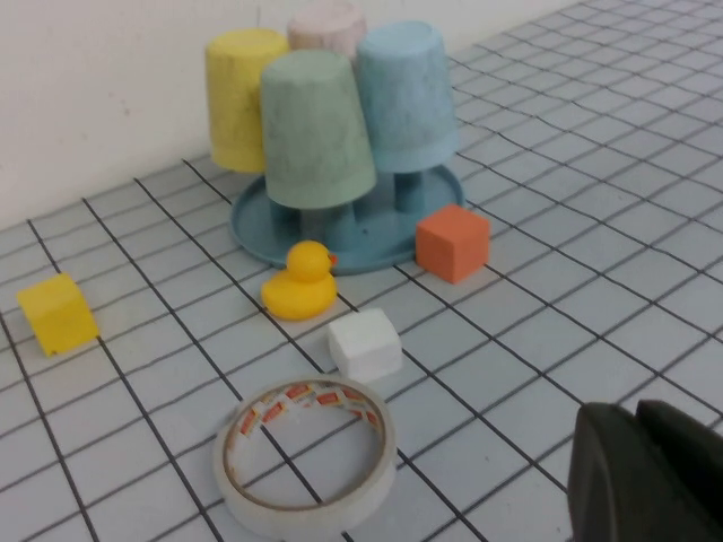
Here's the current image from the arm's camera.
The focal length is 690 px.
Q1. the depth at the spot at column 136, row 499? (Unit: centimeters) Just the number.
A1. 34.8

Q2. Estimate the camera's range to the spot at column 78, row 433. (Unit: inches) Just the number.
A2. 15.3

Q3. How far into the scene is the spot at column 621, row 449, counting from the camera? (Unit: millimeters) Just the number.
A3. 96

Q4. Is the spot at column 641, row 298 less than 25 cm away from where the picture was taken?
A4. No.

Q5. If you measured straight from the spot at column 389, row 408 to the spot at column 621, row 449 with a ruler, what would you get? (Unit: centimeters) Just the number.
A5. 29.5

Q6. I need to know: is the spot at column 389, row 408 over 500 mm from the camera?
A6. No.

